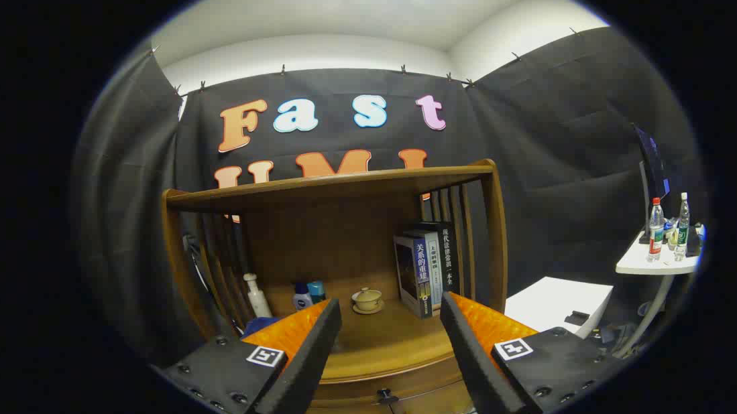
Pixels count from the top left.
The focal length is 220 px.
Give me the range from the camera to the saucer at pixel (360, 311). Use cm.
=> Estimated at 56.9 cm.
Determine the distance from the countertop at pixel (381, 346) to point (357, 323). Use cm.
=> Estimated: 13.9 cm.
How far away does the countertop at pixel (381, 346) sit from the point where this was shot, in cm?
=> 39.4 cm from the camera.
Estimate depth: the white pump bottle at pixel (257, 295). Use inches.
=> Around 19.2 in.
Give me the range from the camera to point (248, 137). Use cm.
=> Looks like 92.2 cm.
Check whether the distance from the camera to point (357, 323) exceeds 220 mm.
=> Yes
